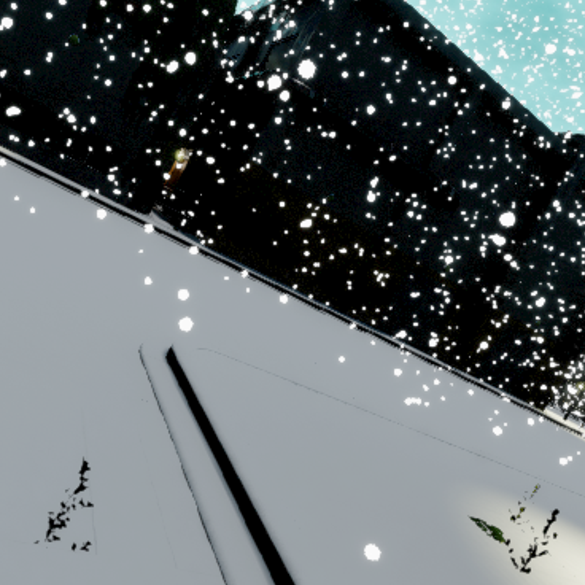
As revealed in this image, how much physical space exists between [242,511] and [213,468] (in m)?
0.60

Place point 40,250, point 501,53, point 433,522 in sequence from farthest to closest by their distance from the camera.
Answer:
point 501,53
point 40,250
point 433,522

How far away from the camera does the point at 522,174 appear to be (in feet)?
114

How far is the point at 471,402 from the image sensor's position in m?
23.8

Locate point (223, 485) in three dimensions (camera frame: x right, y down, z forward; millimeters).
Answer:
(-672, 1803, 4741)

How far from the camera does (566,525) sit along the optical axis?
32.5ft

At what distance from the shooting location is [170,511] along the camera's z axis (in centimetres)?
405

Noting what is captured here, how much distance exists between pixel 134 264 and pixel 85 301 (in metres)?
5.20

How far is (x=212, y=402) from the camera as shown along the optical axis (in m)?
5.88

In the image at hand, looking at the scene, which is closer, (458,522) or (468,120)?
(458,522)

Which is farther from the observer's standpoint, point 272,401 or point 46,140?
point 46,140

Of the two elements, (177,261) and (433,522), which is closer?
(433,522)

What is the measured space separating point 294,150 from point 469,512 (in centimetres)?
2270

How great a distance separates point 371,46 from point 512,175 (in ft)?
43.0

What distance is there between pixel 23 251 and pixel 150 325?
2.71m

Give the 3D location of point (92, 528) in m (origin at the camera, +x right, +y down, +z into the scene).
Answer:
(-1.38, 1.62, 3.37)

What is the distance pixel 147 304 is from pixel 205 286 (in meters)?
5.86

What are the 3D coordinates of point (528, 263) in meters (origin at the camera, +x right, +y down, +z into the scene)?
(14.62, -1.91, 34.44)

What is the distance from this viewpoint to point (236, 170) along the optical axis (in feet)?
87.6

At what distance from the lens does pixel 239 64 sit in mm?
34206

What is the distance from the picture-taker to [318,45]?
25652 millimetres

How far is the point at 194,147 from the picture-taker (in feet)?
122

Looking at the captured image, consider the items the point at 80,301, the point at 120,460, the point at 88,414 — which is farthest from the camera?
the point at 80,301
